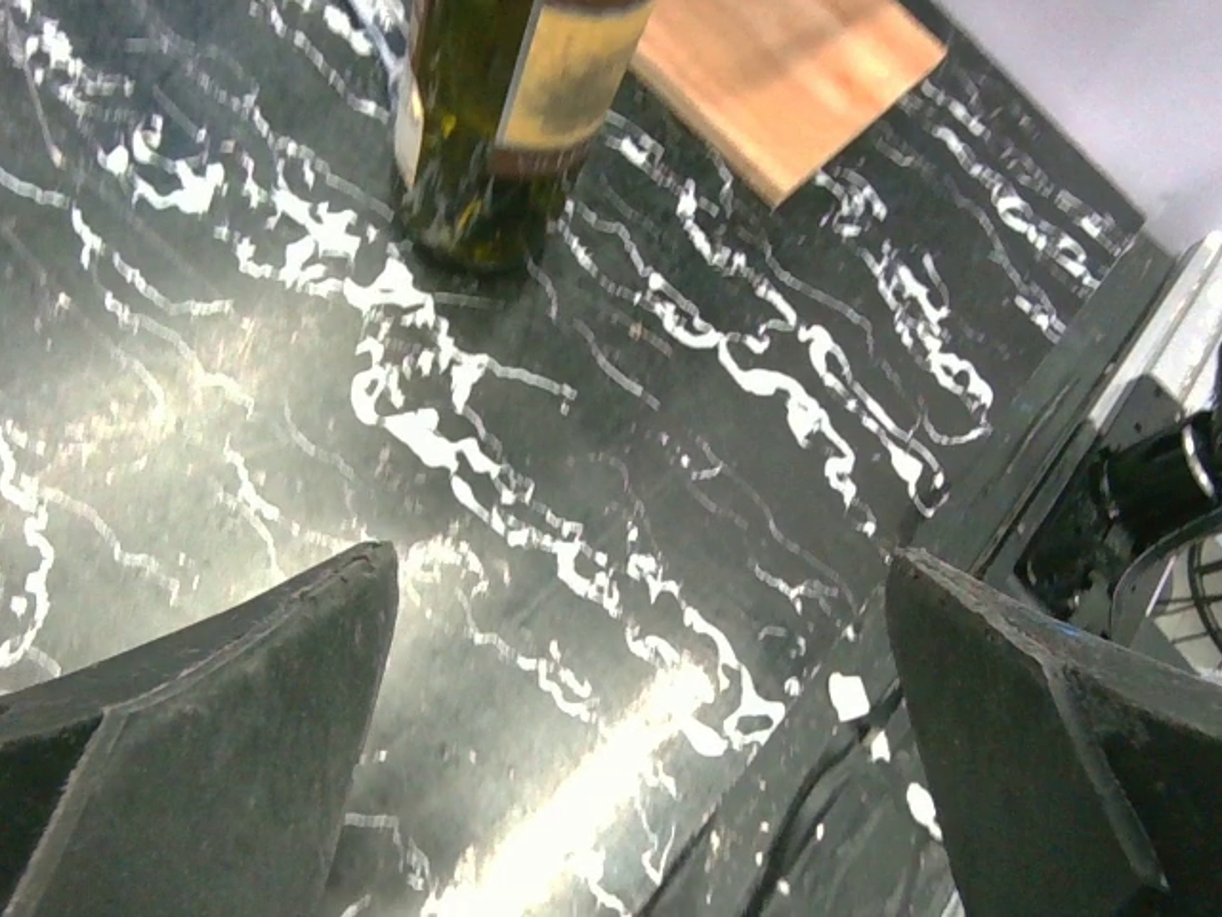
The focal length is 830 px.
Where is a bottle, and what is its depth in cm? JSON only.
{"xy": [516, 62], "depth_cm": 26.8}
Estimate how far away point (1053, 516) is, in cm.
44.2
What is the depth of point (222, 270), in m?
0.319
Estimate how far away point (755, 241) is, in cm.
43.7
